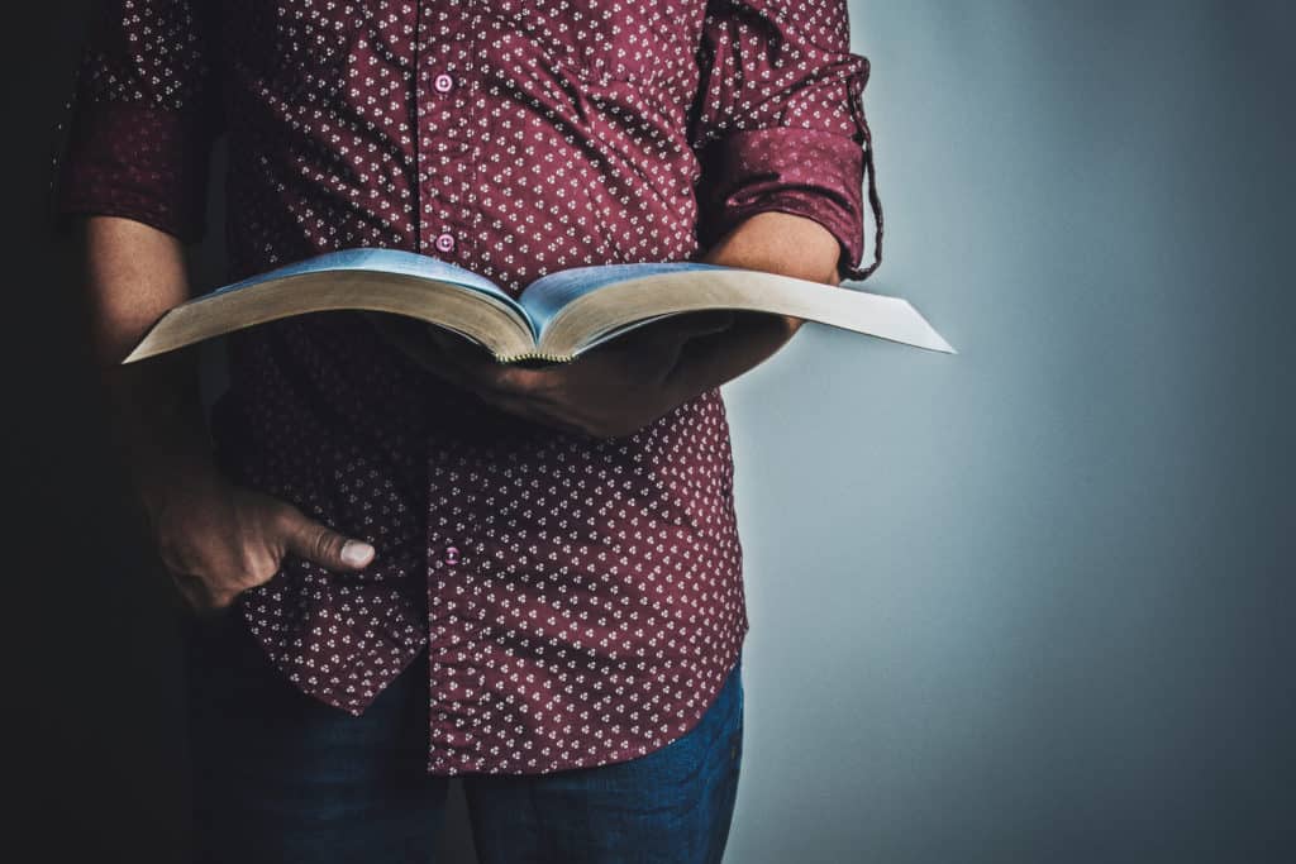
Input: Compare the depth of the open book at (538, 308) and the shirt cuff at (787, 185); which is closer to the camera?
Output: The open book
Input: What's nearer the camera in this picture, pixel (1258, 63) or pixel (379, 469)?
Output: Pixel (379, 469)
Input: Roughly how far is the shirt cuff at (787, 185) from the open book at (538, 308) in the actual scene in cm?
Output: 23.1 cm
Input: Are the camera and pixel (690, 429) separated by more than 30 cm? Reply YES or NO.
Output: YES
